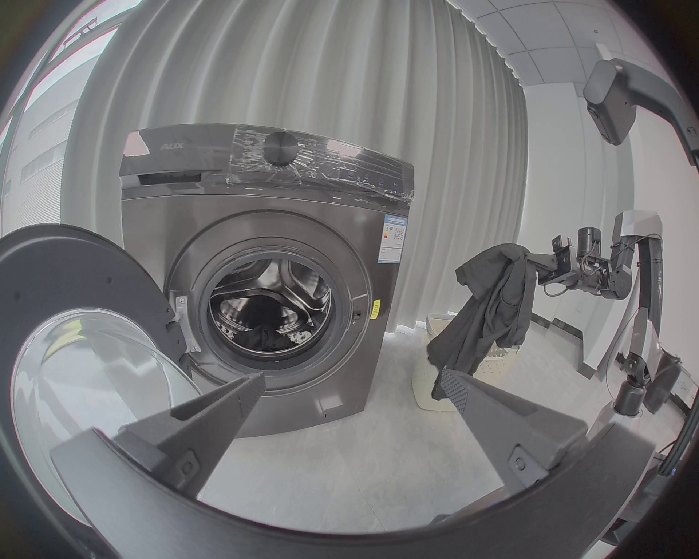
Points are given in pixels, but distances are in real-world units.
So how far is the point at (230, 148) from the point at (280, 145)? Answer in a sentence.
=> That's roughly 8.1 centimeters.
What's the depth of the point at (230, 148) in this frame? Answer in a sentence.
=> It's about 23.3 centimeters away.
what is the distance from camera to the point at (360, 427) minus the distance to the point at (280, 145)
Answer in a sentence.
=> The point at (360, 427) sits 33.0 centimeters further back.
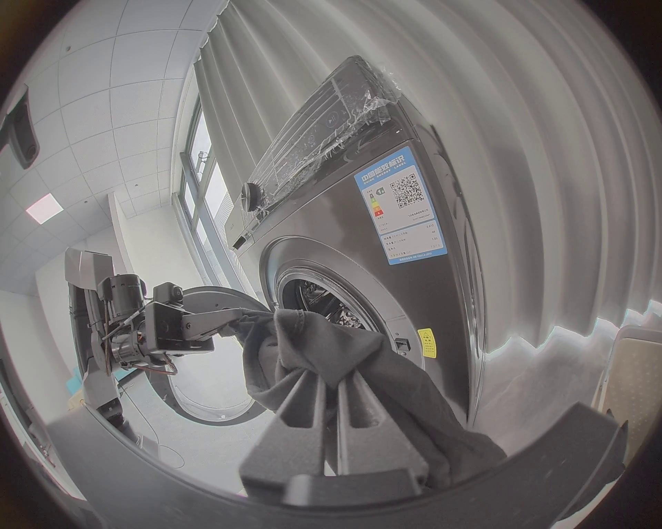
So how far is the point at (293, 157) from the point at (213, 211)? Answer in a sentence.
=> That's roughly 269.2 centimeters.
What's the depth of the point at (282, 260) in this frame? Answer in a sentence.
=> It's about 37.6 centimeters away.
